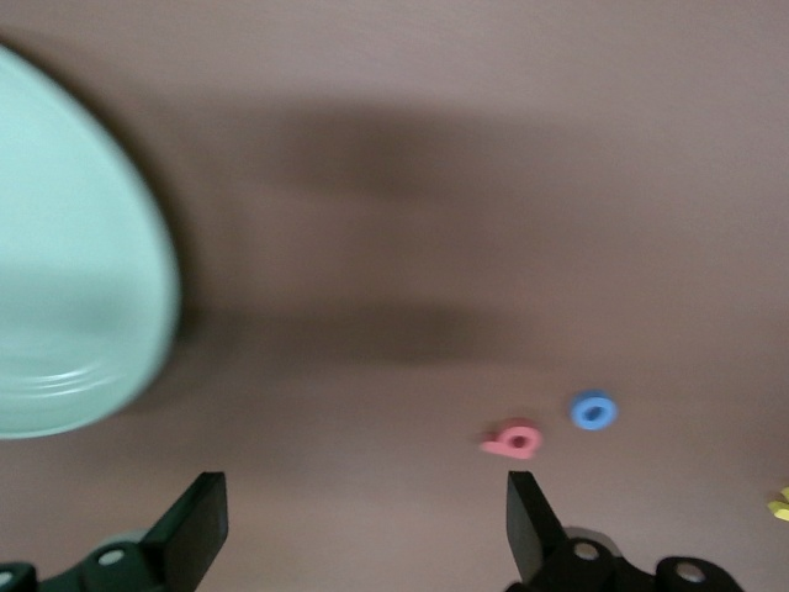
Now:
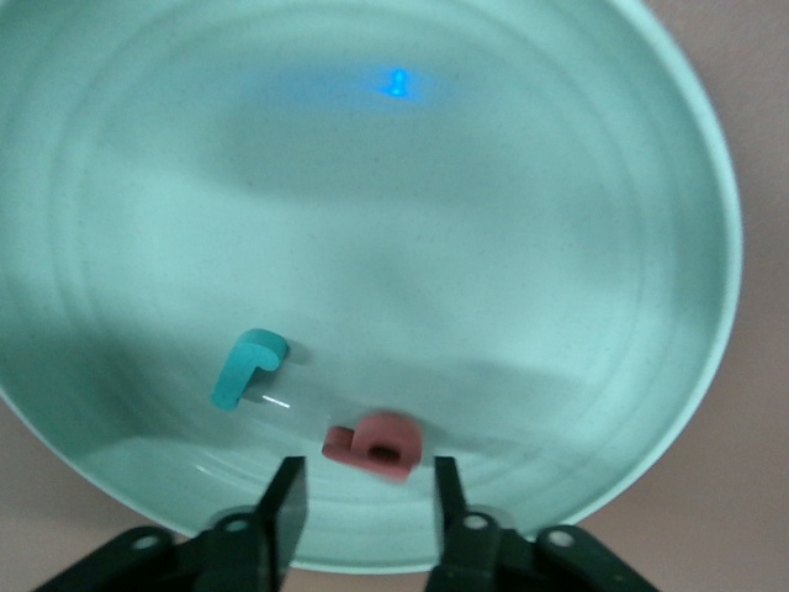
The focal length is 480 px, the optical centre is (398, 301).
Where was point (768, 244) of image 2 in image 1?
[208, 161]
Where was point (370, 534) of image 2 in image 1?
[51, 410]
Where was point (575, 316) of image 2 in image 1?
[111, 227]
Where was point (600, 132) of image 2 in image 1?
[46, 108]
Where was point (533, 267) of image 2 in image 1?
[67, 198]
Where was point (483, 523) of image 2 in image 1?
on the gripper
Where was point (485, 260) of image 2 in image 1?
[36, 199]
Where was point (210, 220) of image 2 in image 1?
out of view
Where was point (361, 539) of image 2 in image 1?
[45, 414]
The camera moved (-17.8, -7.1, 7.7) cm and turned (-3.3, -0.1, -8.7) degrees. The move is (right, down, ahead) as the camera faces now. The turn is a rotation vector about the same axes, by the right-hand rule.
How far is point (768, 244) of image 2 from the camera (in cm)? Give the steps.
Match in image 1: (208, 161)
Lens distortion: small
Corrected for the turn = (208, 161) rotated by (3.3, 0.1, 8.7) degrees = (231, 103)
Parallax in x = 231 - 768 = -537 px
Pixels from centre = 231 - 398 = -167 px
Depth = (focal length · move right - pixels from centre · move ahead) / parallax = (480 · (-17.8) - (-167) · 7.7) / (-537) = (-8544 - (-1285.9)) / (-537) = -7258.1 / (-537) = 13.5 cm
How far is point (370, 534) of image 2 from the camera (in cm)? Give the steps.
Match in image 1: (51, 410)
Lens distortion: small
Corrected for the turn = (51, 410) rotated by (3.3, 0.1, 8.7) degrees = (45, 328)
Parallax in x = 45 - 370 = -325 px
Pixels from centre = 45 - 398 = -353 px
Depth = (focal length · move right - pixels from centre · move ahead) / parallax = (480 · (-17.8) - (-353) · 7.7) / (-325) = (-8544 - (-2718.1)) / (-325) = -5825.9 / (-325) = 17.9 cm
